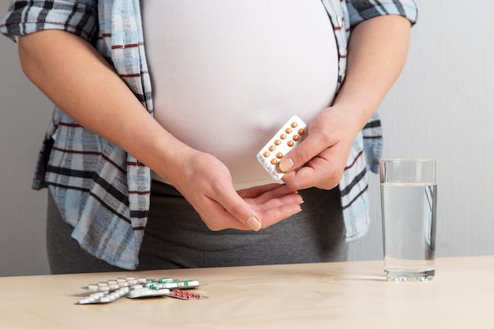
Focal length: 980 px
**Tell me how long the glass of water at (408,218) is, end to end.**
133 mm.

**Could you tell me whether the glass of water at (408,218) would fit into a gap 34 mm wide? Yes or no?**
No.

**How far does the grey leggings at (210,245) lie from the point of view of this shot?**
1339 mm.

**How far is the glass of water at (408,218) from me, looking through this camera?**
1061 mm.

